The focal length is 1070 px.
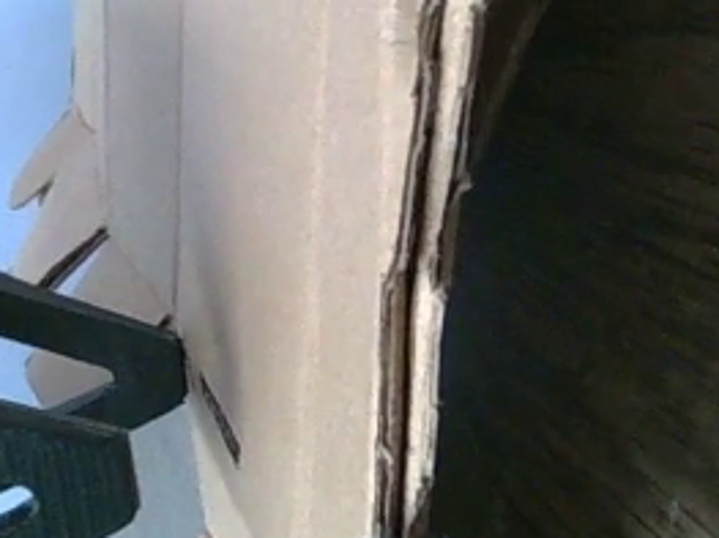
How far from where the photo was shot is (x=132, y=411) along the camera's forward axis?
21.7cm

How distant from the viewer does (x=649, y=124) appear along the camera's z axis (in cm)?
12.9

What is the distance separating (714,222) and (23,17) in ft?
1.796

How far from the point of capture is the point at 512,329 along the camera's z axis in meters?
0.154

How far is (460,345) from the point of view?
6.65 inches

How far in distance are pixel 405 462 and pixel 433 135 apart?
29mm

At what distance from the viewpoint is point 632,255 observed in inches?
5.04

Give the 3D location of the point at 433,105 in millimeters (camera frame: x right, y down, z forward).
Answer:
(6, -13, 86)

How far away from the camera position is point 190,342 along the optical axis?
211 millimetres

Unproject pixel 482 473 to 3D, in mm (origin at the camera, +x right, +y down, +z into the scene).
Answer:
(18, 30, 157)

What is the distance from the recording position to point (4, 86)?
1.978 ft

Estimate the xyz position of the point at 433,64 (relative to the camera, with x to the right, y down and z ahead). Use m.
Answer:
(0.006, -0.016, 0.084)

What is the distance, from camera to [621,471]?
12.5cm

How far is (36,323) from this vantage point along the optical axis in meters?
0.212
